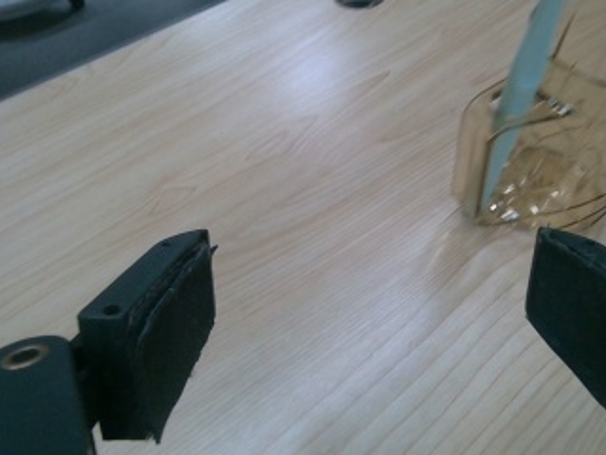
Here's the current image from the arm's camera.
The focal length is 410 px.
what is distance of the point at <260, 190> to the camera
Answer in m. The depth is 0.263 metres.
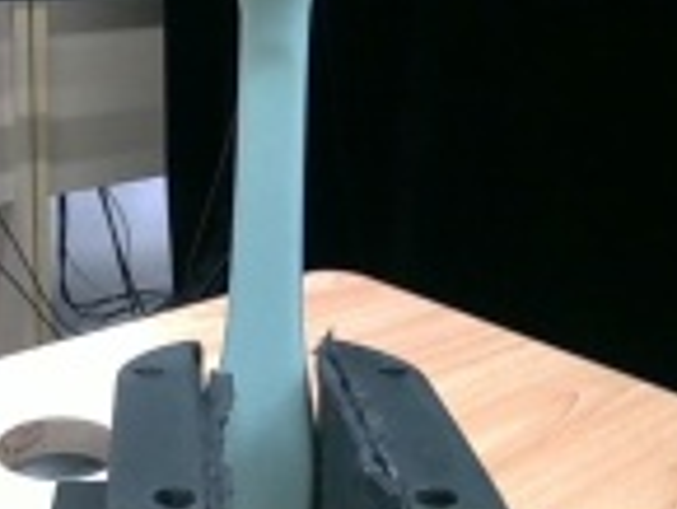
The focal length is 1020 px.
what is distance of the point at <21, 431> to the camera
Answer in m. The depth is 0.387 metres.
